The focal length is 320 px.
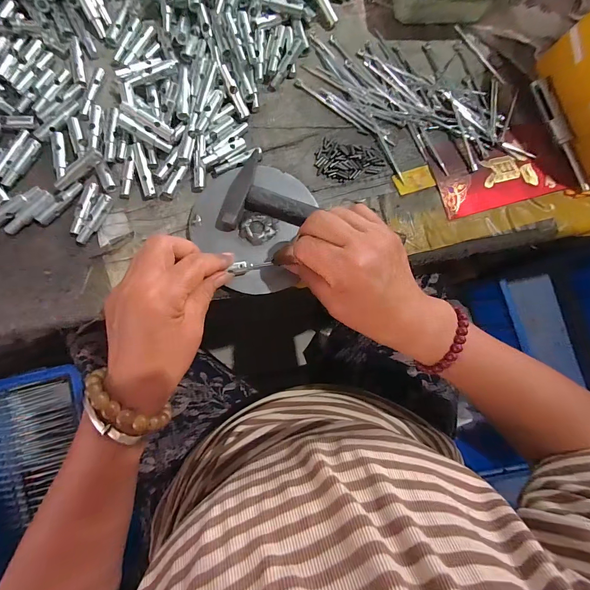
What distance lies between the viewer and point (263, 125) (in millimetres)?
332

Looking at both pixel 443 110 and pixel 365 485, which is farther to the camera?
pixel 443 110

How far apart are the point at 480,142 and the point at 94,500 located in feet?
1.640

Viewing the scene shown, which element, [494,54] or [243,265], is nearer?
[243,265]

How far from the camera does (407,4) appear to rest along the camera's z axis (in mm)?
343

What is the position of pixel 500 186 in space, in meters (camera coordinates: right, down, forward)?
(0.227, -0.120, 0.355)

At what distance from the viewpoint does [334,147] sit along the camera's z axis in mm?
336

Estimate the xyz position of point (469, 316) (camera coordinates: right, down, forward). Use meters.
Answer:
(0.453, 0.055, 0.832)

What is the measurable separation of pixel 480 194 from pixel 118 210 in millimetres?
377

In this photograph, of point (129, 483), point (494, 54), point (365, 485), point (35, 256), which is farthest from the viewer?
point (494, 54)

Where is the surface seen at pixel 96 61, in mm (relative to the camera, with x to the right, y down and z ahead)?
(-202, -238, 320)

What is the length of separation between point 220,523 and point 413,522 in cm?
14.1

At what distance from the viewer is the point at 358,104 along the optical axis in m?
0.344

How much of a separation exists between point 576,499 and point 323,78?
17.18 inches

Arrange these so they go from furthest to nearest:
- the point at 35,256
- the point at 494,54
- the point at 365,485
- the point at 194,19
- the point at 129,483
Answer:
the point at 494,54, the point at 194,19, the point at 35,256, the point at 129,483, the point at 365,485

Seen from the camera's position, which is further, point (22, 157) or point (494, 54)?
point (494, 54)

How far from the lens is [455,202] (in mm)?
345

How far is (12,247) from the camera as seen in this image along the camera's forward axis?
11.54 inches

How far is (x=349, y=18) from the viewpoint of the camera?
0.363 metres

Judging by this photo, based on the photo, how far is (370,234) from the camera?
0.816ft

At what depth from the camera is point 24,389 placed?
1.876 ft

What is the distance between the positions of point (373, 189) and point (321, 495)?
28.7 centimetres

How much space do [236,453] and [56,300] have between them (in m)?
0.238
